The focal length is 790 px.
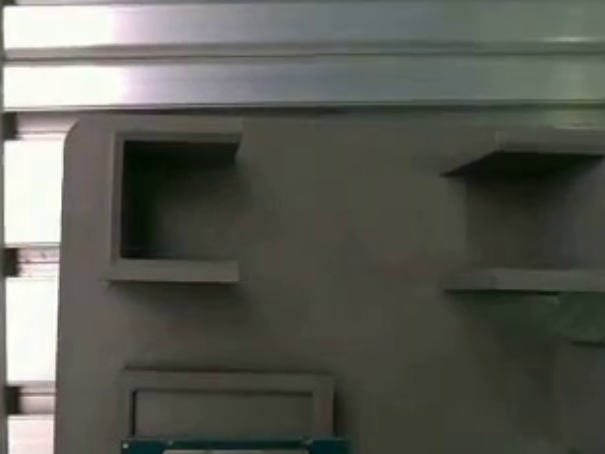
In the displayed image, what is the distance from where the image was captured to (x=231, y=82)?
0.23 m

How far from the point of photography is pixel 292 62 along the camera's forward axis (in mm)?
236

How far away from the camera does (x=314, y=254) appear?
0.745ft

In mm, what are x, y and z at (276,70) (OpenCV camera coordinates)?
(-8, -46, 235)

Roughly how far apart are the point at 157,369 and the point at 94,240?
0.133ft

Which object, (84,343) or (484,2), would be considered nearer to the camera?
(84,343)

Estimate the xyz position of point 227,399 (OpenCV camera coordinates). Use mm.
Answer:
(-20, 46, 208)

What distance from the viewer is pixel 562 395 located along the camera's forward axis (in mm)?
233

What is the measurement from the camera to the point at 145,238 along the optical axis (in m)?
0.22

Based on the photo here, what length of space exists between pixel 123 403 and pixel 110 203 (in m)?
0.06

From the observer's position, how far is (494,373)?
9.14 inches

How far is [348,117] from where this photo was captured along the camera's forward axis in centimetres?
23.8

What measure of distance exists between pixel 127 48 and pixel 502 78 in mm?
112

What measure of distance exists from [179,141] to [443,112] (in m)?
0.09

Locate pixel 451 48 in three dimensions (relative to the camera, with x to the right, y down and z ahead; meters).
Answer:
(0.044, -0.053, 0.246)

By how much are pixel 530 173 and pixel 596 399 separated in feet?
0.20

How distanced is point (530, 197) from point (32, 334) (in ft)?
0.49

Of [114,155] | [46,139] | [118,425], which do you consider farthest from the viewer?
[46,139]

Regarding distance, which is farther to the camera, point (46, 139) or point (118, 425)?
point (46, 139)

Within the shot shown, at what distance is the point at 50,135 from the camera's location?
22.5cm

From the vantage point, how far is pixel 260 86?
0.767 ft

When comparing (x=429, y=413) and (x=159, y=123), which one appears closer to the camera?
(x=159, y=123)

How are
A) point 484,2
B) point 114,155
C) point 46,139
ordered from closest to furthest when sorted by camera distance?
point 114,155 < point 46,139 < point 484,2
